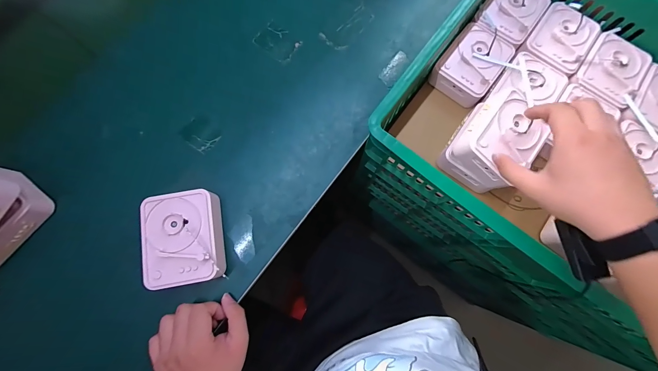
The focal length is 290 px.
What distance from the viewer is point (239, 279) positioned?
0.421 m

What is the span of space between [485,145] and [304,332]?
17.72 inches

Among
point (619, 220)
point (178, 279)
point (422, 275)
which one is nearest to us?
point (619, 220)

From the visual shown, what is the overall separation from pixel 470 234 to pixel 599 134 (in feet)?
0.859

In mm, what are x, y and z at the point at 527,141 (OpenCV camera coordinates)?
(286, -64, 416)

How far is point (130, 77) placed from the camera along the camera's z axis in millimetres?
584

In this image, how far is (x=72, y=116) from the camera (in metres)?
0.494

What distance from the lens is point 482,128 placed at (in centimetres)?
40.9

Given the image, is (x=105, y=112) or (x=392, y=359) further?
(x=105, y=112)

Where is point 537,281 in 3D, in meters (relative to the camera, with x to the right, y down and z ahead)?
(0.366, 0.168, 0.507)

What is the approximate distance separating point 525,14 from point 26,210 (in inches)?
32.89

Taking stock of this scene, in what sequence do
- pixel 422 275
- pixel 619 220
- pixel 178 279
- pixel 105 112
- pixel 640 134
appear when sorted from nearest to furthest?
pixel 619 220
pixel 178 279
pixel 640 134
pixel 105 112
pixel 422 275

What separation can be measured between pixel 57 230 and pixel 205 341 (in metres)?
0.413

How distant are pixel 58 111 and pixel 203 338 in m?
0.436

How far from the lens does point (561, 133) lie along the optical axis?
1.022ft

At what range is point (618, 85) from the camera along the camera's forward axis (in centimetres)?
48.0

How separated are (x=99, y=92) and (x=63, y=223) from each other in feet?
0.839

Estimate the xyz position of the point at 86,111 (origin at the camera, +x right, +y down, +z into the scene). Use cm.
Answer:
(-43.6, -13.3, 51.8)

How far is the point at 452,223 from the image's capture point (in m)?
0.529

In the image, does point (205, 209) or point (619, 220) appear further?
point (205, 209)

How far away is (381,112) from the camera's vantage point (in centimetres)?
41.1

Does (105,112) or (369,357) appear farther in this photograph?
(105,112)

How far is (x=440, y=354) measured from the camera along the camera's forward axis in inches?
18.24
